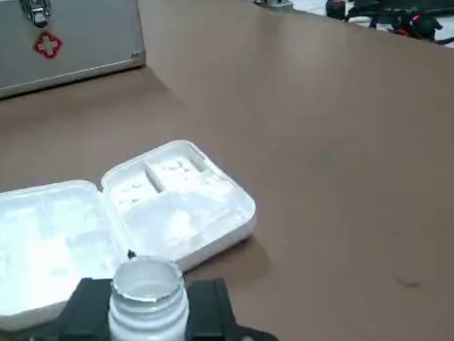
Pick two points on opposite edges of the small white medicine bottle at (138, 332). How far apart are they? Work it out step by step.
Real span ≈ 2.4 cm
Edge pixels: (110, 332), (185, 332)
Span in pixels = 185 - 110 = 75 px
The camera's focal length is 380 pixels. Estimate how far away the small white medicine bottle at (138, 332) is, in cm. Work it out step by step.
Depth = focal length * real span / span in pixels = 380 * 2.4 / 75 = 12.2 cm
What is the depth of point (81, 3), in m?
0.446
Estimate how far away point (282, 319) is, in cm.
18.4
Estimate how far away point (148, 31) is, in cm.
68.3
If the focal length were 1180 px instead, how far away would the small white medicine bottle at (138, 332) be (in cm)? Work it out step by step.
Depth = focal length * real span / span in pixels = 1180 * 2.4 / 75 = 37.8 cm
